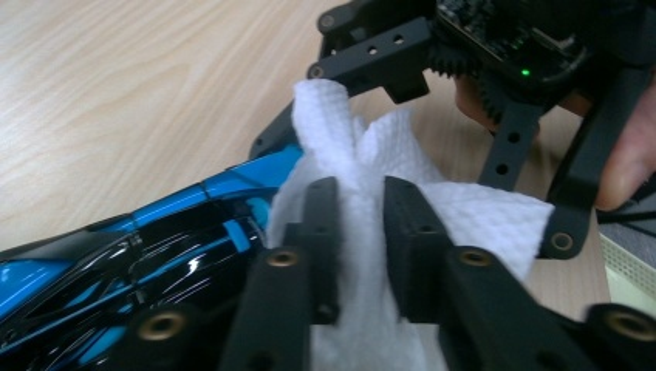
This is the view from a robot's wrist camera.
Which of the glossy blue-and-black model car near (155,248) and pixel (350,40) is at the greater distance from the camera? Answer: pixel (350,40)
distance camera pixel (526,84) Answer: 9.8 cm
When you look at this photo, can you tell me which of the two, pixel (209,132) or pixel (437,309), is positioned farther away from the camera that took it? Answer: pixel (209,132)
